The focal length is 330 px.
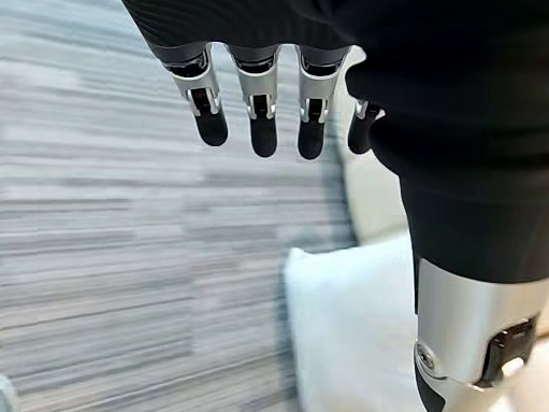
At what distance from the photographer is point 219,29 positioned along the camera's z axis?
8.8 cm

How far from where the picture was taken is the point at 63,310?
52.7cm

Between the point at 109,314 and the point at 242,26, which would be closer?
the point at 242,26

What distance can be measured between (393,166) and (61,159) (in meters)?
0.652

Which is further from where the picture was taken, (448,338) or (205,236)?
(205,236)

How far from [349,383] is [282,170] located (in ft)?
1.512

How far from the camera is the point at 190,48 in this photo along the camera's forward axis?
0.367ft

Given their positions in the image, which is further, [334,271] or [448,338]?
[334,271]

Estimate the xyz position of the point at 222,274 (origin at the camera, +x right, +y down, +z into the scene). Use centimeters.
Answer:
(-10.0, 13.4, 65.2)

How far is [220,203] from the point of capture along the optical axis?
692mm

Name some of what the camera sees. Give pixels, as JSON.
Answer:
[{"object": "white cushion", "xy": [364, 359]}]

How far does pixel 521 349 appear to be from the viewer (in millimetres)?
63

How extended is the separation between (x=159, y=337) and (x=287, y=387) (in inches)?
10.60

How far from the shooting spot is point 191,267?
63.0 centimetres

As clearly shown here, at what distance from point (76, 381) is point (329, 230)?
1.840 ft

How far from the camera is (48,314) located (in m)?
0.517

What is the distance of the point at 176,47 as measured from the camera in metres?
0.104

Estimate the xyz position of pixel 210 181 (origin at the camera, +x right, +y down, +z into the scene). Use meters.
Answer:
(-0.132, -0.051, 0.696)
